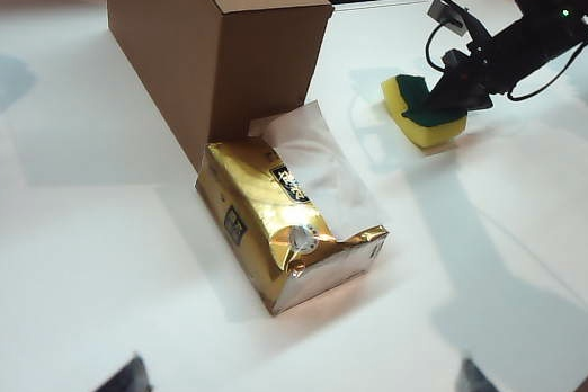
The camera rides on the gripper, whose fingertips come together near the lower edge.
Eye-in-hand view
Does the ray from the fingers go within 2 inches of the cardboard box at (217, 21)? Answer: no
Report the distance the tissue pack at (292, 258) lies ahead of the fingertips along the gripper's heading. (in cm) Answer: 22.3 centimetres
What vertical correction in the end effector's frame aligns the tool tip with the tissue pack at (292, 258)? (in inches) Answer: down by 5.9 inches
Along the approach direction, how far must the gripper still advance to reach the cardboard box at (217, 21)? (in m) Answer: 0.282 metres
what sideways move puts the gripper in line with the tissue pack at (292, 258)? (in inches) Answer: left by 1.4 inches
